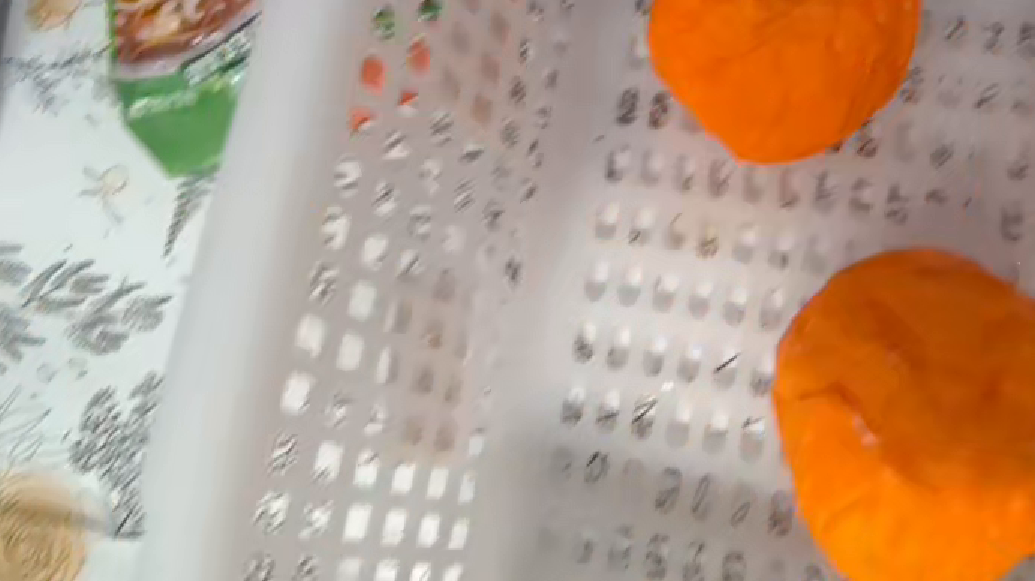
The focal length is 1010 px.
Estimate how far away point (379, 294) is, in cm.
21.3
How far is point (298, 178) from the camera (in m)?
0.188
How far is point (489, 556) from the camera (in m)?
0.260
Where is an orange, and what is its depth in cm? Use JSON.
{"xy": [944, 396], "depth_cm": 19.6}
